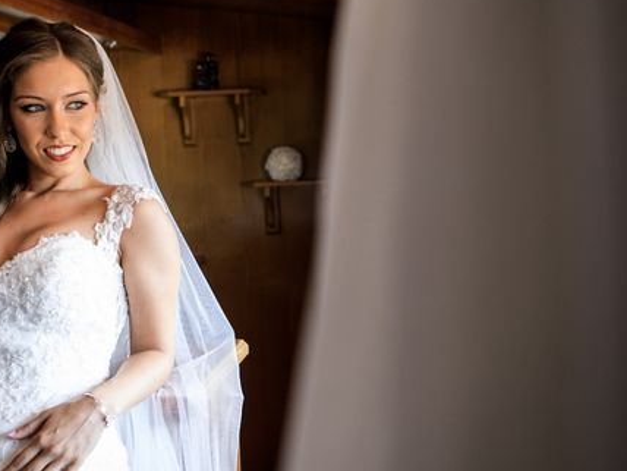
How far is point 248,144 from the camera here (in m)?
5.44

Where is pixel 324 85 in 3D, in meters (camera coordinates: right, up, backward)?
(0.07, 0.95, -5.34)

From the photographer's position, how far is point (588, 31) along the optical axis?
379 mm

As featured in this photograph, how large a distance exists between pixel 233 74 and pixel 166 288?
4.02 meters

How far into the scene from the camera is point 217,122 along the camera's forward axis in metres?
5.49

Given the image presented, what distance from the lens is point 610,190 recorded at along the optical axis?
1.24ft

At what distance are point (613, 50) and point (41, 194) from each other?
1.54 m

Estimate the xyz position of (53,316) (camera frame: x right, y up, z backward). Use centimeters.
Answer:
(-48, -15, -155)

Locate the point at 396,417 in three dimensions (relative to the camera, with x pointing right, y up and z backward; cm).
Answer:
(4, -9, -41)

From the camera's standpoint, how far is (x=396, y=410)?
0.41 meters

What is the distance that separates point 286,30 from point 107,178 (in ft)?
11.7

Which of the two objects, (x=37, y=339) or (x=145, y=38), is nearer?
(x=37, y=339)

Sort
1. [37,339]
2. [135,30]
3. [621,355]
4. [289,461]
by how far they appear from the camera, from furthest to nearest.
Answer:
1. [135,30]
2. [37,339]
3. [289,461]
4. [621,355]

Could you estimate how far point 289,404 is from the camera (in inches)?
214

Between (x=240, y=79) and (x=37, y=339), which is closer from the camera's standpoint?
(x=37, y=339)

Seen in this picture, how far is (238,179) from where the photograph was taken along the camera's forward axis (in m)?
5.46

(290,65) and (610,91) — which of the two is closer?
(610,91)

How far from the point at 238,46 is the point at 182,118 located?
59cm

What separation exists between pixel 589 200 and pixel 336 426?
6.6 inches

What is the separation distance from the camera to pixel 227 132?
548 centimetres

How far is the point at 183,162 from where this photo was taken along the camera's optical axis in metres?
5.53

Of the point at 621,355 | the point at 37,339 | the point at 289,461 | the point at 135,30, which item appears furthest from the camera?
the point at 135,30

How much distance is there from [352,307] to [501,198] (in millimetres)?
92
